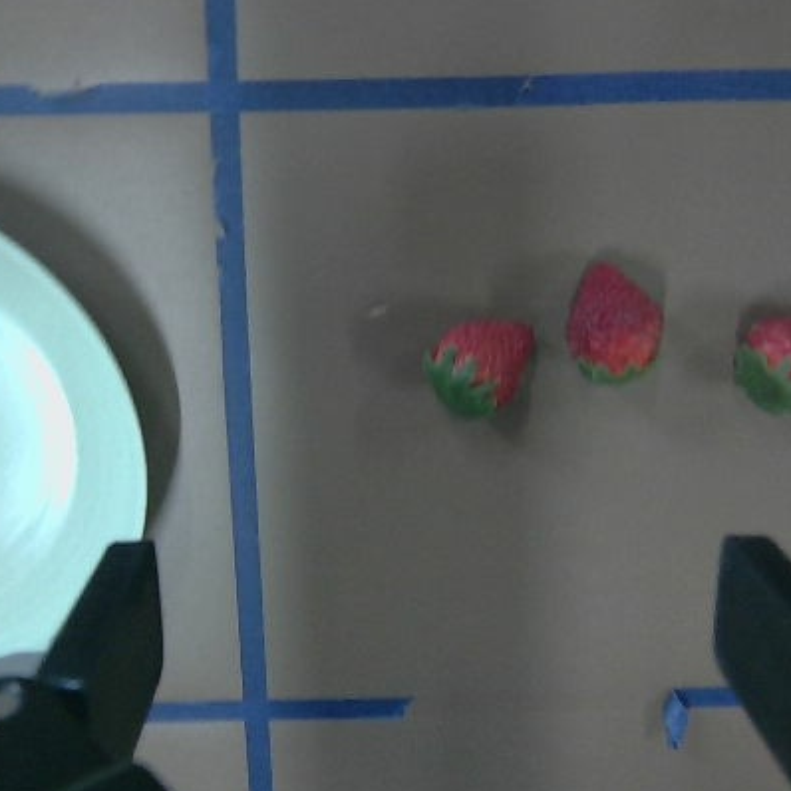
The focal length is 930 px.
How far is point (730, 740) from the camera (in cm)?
38.1
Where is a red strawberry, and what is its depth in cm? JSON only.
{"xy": [475, 368], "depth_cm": 30.2}
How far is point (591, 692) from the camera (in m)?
0.373
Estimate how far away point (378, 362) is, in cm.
33.1
